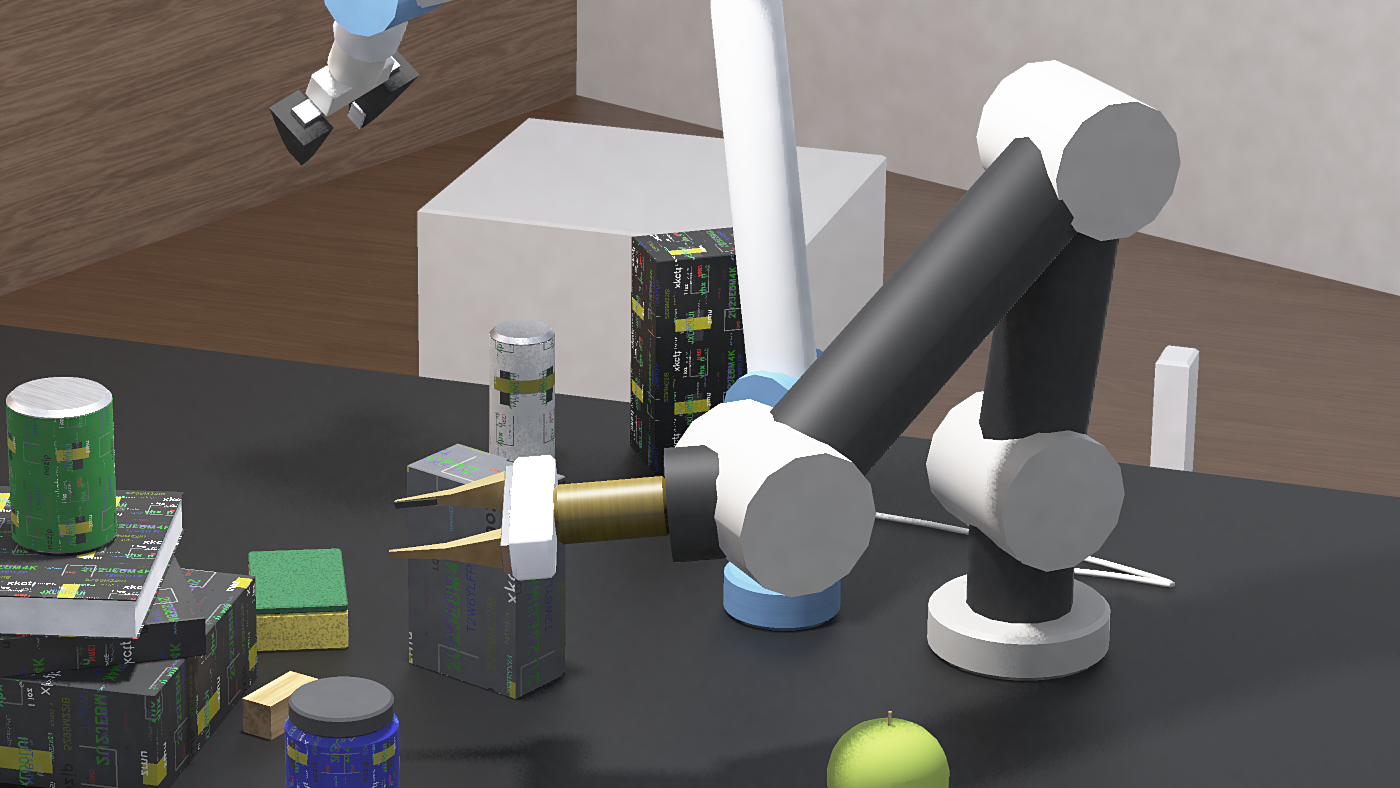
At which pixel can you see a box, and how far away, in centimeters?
[681, 334], 363.1 centimeters

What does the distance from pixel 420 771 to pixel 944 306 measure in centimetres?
49.2

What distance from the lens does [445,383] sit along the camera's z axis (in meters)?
3.861

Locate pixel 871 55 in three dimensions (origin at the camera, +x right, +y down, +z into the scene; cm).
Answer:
(26.3, -51.9, 683.1)

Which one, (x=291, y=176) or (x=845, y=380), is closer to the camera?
(x=845, y=380)

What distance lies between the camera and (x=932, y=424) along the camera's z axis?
5.857 meters

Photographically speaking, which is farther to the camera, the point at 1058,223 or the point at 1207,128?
the point at 1207,128

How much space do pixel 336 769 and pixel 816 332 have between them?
2.798 m

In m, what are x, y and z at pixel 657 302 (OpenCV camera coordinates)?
(-0.034, -0.074, 3.615)

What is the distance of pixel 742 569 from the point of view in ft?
9.963

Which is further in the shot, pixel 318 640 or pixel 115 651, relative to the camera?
pixel 318 640

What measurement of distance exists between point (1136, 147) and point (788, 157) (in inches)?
10.41

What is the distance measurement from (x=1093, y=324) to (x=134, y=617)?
72.7cm

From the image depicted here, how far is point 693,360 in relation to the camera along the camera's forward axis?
3.643m

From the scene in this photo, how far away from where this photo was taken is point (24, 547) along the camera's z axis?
3.133 m

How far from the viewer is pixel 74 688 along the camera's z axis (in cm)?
306.9

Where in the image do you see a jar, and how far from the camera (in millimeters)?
(342, 735), 2985 millimeters

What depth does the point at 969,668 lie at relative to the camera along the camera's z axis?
3.299 m

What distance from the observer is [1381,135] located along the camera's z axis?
6303 mm
